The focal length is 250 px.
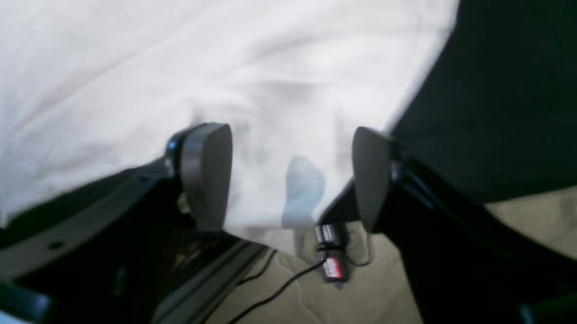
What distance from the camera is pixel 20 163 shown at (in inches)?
12.94

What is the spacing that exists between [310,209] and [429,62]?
0.391 ft

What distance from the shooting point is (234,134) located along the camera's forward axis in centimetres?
19.6

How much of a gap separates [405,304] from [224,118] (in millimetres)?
1014

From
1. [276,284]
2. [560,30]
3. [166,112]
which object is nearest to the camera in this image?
[560,30]

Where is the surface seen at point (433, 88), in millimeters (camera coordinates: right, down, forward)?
(83, -42, 142)

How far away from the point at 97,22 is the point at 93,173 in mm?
156

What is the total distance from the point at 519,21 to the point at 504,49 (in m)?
0.01

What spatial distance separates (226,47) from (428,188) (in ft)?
0.58

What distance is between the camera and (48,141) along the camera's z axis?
29.8 cm

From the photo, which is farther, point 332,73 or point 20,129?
point 20,129

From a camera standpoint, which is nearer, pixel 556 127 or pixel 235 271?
pixel 556 127

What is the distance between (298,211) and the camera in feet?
0.60

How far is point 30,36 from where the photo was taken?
0.28 m

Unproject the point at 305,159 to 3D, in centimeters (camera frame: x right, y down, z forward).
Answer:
(1.1, -0.2, 17.7)

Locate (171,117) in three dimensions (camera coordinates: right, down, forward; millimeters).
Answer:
(-105, -40, 219)

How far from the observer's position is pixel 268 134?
185 mm

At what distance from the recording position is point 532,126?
0.13 m

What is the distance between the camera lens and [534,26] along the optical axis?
4.80 inches

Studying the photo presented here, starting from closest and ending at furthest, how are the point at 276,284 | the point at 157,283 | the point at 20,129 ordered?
the point at 157,283
the point at 20,129
the point at 276,284

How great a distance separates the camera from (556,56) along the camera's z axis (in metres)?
0.12

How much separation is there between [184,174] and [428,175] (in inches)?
3.00

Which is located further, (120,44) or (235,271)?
(235,271)
